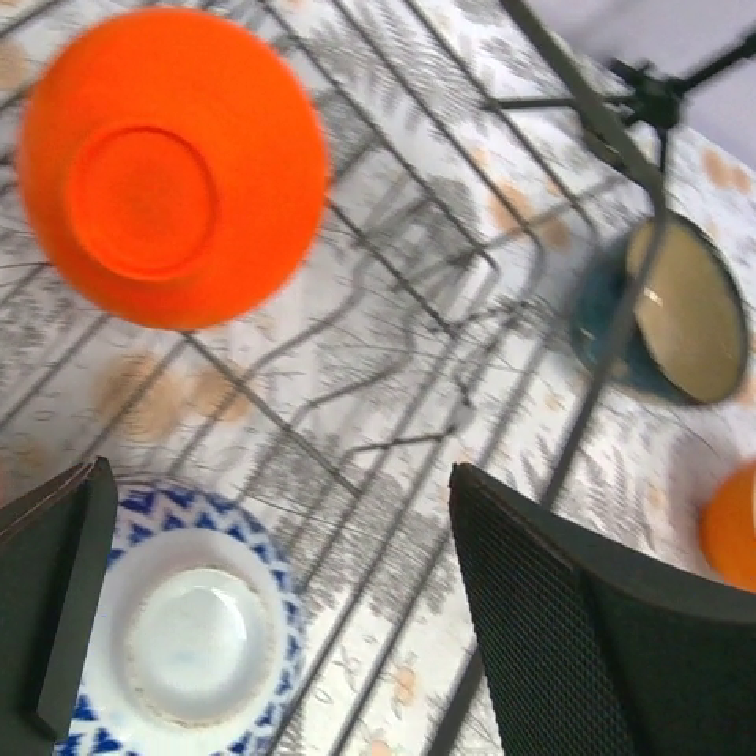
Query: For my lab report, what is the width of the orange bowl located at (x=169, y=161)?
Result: 10.2 centimetres
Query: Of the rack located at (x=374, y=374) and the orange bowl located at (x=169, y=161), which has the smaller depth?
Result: the orange bowl
